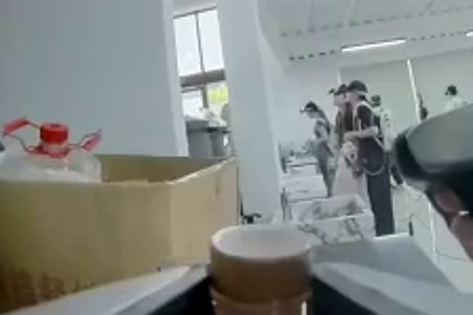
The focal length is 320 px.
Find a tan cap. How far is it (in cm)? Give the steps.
Location: (258, 265)
Opposite edges: (212, 265), (309, 265)
Span in the image = 309 - 212 = 97 px
Actual span: about 3.2 cm
Distance = focal length * actual span / span in the image = 320 * 3.2 / 97 = 10.6 cm
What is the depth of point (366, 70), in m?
4.968
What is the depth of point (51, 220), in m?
0.519
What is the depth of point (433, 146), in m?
0.146
